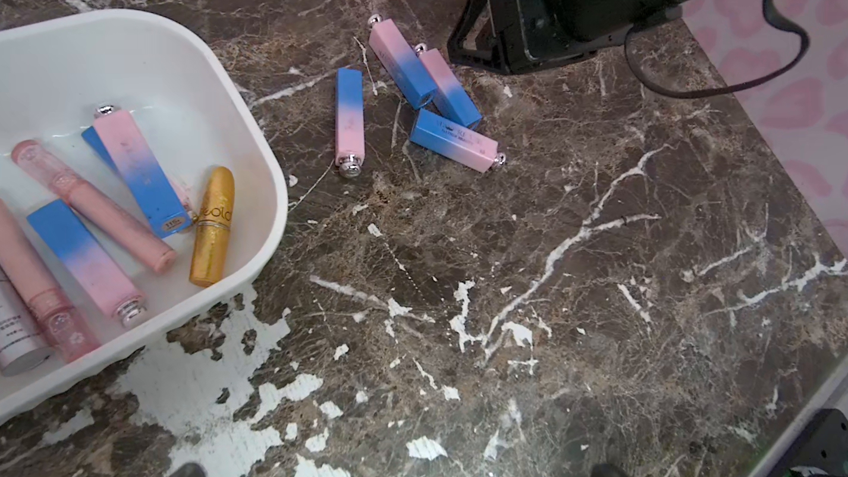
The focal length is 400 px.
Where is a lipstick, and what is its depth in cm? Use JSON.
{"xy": [31, 156], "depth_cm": 23.4}
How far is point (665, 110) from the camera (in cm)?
42.7
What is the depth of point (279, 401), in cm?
24.9
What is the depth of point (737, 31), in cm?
49.3
